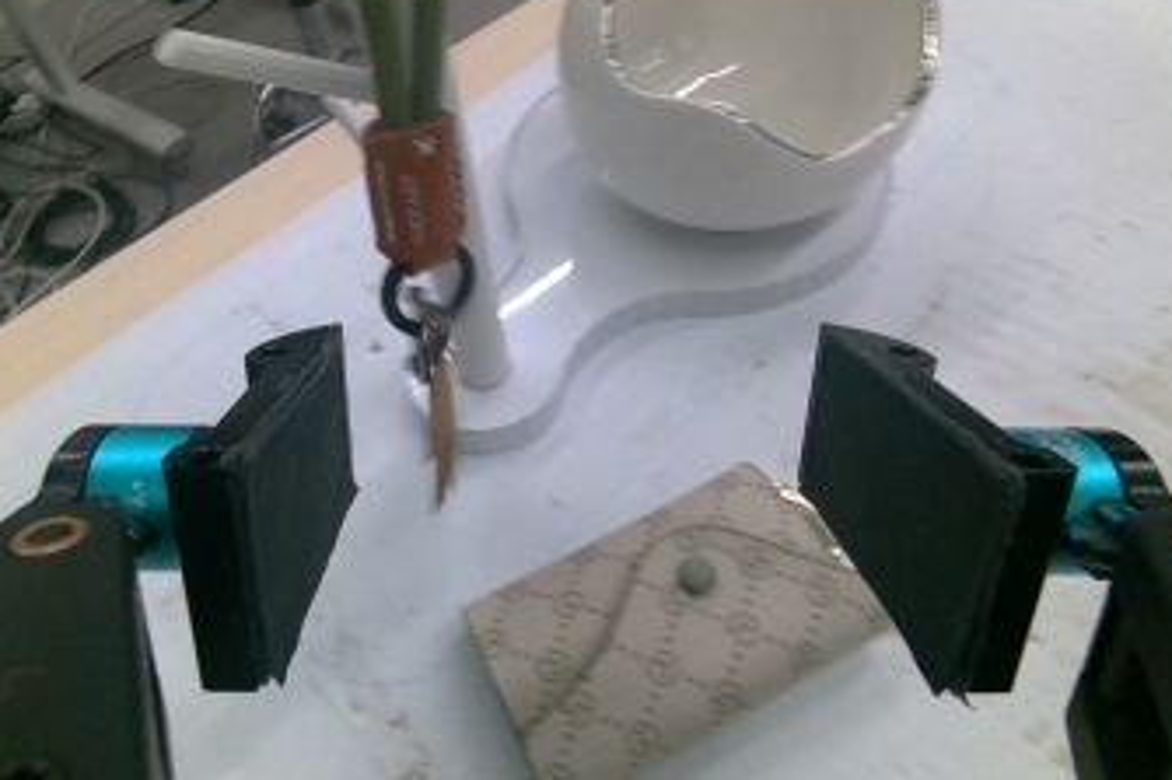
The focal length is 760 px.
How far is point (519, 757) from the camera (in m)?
0.213
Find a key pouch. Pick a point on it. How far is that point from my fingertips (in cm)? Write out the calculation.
Where the fingertips would meet: pixel (580, 413), depth ≈ 11.2 cm
Key pouch: pixel (641, 641), depth ≈ 19.9 cm
Forward = object depth - fingertip depth = 19.9 - 11.2 = 8.7 cm
Right of the fingertips ≈ 2.5 cm
Down from the fingertips ≈ 6.5 cm
Straight-line distance = sqrt(forward^2 + right^2 + down^2) = sqrt(8.7^2 + 2.5^2 + 6.5^2) = 11.1 cm
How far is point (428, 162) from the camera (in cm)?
14.4
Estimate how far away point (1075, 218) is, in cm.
31.0
